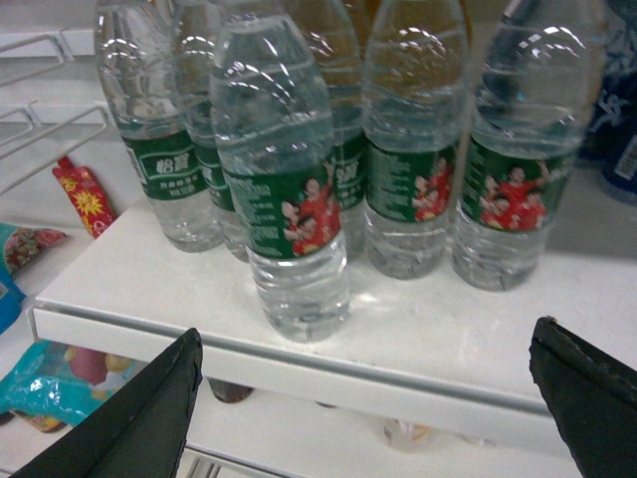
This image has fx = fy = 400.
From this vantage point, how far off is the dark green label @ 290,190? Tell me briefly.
About 0.197 meters from the camera.

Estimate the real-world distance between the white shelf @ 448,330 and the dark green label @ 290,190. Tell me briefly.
About 0.161 meters.

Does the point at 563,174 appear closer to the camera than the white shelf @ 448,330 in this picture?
yes

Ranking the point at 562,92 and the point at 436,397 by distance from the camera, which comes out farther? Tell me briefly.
The point at 436,397.

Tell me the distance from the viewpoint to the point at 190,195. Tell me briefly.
It's 0.330 meters away.

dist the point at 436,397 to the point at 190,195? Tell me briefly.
Somewhere around 0.242 meters.

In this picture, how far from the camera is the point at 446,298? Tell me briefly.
The point at 446,298 sits about 0.303 meters away.

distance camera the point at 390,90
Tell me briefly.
It's roughly 0.226 meters from the lens.

